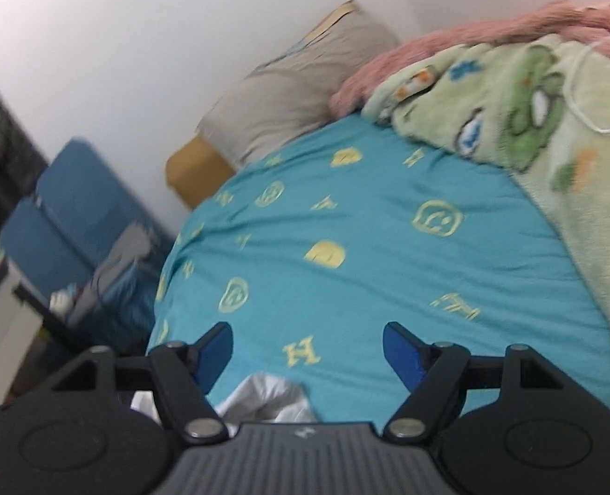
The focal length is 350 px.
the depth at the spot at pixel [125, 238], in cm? It's about 131.4 centimeters away.
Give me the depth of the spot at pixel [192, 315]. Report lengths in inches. That's 25.1 inches.
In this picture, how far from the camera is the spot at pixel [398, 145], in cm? The depth is 68.7 centimeters.
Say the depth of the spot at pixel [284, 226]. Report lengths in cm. Maybe 68.6 centimeters.
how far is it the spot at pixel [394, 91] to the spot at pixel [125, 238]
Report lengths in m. Around 1.181 meters.
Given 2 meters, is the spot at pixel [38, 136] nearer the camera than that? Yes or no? yes
